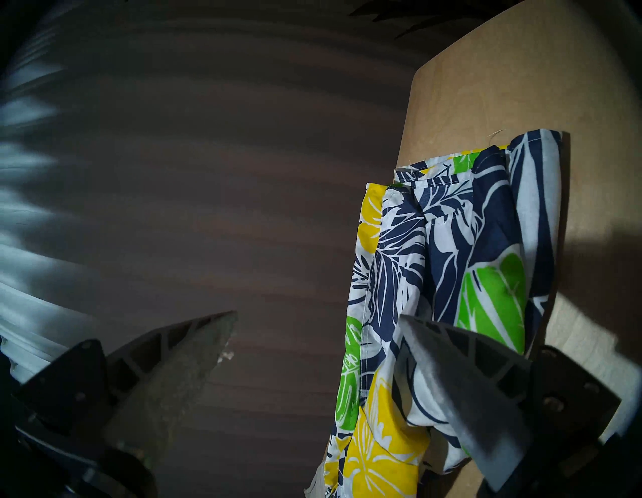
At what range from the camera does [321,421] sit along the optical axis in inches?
45.12

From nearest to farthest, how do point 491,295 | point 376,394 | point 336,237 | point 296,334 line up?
point 491,295 → point 376,394 → point 336,237 → point 296,334

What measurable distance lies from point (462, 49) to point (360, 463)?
44.5 centimetres

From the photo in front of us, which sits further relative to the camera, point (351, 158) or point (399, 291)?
point (351, 158)

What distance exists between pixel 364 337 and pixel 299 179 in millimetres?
643

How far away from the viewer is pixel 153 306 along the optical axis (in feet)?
3.020

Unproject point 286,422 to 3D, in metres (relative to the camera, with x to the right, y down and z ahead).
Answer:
(-0.154, 0.867, 1.128)

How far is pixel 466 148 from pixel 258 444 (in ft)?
5.067

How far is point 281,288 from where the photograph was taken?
94.0 cm

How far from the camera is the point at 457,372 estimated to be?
0.228 ft

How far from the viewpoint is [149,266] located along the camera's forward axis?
2.867 feet

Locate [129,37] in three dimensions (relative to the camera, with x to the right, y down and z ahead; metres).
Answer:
(-0.681, -0.760, 0.653)

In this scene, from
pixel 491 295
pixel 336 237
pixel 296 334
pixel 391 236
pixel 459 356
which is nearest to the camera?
pixel 459 356

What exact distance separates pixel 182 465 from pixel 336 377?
1144mm

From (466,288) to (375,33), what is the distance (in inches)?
38.29

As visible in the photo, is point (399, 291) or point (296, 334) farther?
point (296, 334)

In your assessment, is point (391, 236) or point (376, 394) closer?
point (376, 394)

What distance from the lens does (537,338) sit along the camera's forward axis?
0.434 ft

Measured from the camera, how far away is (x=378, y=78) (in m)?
0.782

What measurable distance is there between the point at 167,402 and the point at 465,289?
17.8 cm

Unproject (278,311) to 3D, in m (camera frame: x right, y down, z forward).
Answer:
(-0.154, 0.257, 0.967)

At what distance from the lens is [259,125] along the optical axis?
786 mm

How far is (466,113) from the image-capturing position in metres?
0.228
